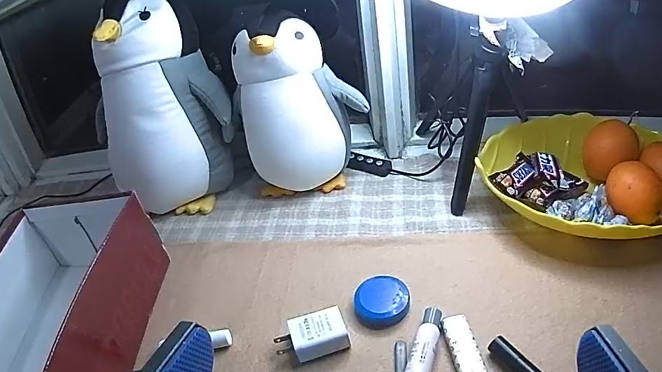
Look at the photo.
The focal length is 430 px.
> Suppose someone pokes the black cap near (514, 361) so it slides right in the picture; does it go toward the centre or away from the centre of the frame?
Away from the centre
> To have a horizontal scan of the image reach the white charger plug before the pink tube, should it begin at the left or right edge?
Left
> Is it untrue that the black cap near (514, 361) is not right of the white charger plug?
Yes
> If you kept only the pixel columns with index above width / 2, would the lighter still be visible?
Yes
